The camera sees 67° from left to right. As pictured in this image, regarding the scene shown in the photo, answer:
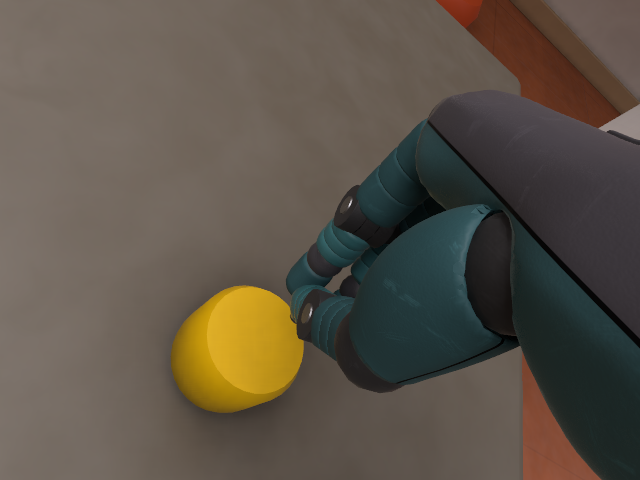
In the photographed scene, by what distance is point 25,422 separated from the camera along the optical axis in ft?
0.612

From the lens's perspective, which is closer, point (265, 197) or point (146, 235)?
point (146, 235)

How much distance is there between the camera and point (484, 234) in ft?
0.270

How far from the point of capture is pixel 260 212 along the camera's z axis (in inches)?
11.64

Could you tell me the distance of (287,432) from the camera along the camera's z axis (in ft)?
0.808

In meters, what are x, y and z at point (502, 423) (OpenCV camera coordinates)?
(0.130, 0.131, 0.341)

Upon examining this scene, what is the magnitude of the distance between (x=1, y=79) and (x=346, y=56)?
0.893 feet

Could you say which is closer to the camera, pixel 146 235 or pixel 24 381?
pixel 24 381

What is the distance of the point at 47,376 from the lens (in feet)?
0.646

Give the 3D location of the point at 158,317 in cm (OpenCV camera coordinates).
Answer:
(-7.9, 3.8, 23.3)

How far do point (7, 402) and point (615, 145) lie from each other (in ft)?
0.707

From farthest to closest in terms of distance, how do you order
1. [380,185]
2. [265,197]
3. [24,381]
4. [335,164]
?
1. [335,164]
2. [265,197]
3. [24,381]
4. [380,185]

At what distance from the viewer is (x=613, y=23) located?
3.155m

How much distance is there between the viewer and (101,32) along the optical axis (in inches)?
11.17

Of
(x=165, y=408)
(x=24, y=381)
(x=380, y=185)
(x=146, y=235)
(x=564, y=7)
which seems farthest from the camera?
(x=564, y=7)

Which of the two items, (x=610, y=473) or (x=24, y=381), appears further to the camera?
(x=24, y=381)

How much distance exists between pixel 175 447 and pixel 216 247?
10.4 cm

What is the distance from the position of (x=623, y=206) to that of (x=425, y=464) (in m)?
0.266

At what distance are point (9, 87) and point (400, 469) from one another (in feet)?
0.957

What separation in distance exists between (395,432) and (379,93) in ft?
0.934

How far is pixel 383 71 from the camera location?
0.448 meters

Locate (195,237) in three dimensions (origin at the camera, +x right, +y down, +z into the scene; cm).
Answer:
(-6.8, -0.1, 26.3)

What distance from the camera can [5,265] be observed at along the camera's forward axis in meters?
0.205
